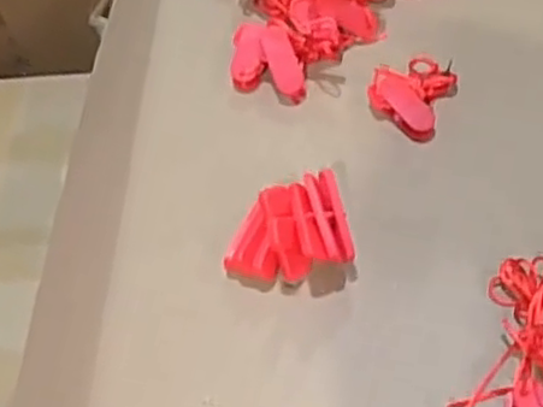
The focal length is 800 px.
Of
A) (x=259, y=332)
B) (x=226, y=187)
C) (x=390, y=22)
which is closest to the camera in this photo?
(x=259, y=332)

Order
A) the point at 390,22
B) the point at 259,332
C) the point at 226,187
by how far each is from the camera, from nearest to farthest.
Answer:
the point at 259,332 → the point at 226,187 → the point at 390,22

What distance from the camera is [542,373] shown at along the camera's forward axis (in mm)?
435

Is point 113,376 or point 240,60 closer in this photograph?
point 113,376

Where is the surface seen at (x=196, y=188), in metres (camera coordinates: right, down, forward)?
(-0.048, -0.010, 0.570)

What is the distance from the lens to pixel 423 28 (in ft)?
2.012

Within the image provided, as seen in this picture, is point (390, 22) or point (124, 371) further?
point (390, 22)

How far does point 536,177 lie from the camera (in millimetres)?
529

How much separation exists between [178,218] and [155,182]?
0.118 ft

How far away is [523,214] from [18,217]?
0.496 metres

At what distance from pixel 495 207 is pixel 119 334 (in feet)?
0.830

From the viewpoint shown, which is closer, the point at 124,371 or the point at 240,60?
the point at 124,371

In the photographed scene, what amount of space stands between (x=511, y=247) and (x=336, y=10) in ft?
0.737

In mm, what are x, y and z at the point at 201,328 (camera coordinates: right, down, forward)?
(-41, 77, 519)

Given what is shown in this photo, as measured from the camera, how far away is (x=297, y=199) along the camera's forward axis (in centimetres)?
50.5

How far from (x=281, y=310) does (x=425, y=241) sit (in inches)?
4.08

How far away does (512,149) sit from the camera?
544mm

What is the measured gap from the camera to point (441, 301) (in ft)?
1.624

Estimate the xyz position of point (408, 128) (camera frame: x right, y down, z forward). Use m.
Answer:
(0.097, -0.053, 0.561)

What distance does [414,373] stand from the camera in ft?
1.547

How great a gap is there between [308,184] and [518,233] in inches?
5.56

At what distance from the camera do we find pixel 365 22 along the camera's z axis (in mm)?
610

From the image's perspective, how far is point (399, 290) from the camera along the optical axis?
50.5cm
